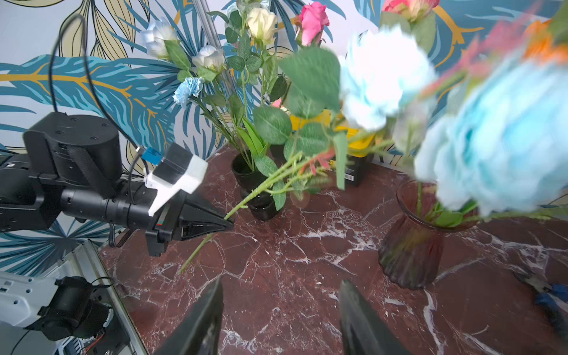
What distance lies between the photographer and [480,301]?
0.371 metres

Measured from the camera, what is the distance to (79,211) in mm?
247

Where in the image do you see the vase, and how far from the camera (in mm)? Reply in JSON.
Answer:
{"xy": [411, 246], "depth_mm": 336}

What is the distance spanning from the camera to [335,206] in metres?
0.570

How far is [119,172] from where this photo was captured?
0.248 meters

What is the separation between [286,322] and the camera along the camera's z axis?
408 millimetres

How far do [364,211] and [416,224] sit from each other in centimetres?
24.3

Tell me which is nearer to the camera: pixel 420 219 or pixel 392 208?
pixel 420 219

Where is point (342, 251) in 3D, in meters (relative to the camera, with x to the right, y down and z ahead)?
(0.154, 0.173, 0.483)

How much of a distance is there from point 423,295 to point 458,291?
65mm

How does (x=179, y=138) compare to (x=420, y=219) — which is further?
(x=179, y=138)

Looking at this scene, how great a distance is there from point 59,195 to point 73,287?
29.9cm

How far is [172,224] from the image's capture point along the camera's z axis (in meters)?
0.248

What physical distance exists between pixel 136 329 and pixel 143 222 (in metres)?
0.372

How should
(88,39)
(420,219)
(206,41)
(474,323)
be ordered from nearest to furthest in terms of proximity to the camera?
(420,219) → (474,323) → (88,39) → (206,41)

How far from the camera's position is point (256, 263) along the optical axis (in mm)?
505

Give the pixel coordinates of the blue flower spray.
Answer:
(506,138)

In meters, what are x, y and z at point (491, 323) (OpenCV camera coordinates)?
(0.372, 0.243, 0.349)

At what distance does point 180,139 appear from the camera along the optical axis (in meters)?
0.821
